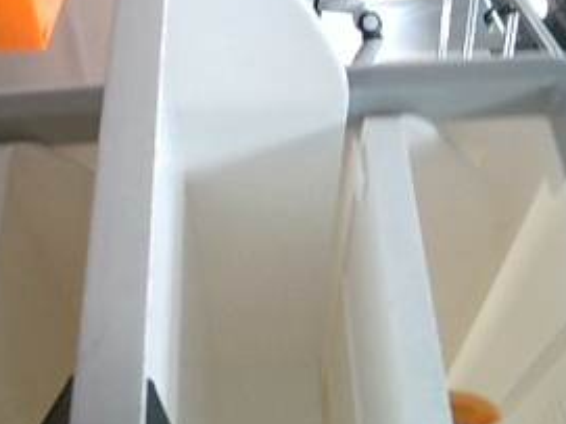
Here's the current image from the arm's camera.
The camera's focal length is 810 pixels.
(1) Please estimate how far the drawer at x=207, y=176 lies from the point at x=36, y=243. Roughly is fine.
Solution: approximately 67 millimetres
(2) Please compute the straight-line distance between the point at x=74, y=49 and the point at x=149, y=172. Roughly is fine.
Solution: approximately 623 millimetres
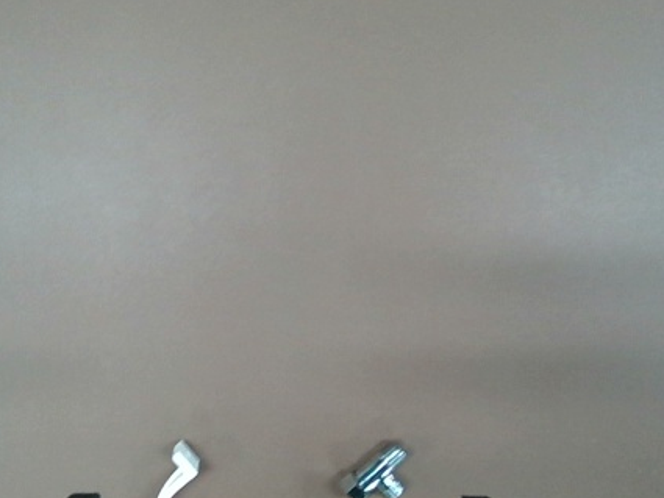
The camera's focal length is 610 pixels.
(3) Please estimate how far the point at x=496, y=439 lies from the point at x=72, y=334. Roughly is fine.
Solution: approximately 371 millimetres
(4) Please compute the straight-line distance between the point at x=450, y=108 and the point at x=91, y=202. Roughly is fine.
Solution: approximately 301 millimetres
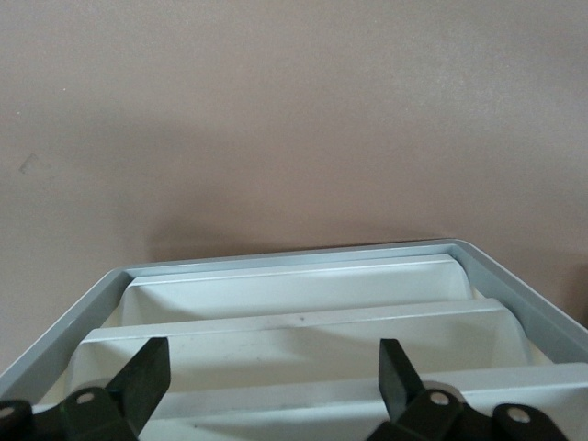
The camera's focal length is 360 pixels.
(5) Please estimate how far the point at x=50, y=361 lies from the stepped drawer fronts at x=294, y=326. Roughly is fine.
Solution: approximately 133 millimetres
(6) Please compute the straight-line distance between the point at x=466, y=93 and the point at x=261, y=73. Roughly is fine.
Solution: approximately 147 millimetres
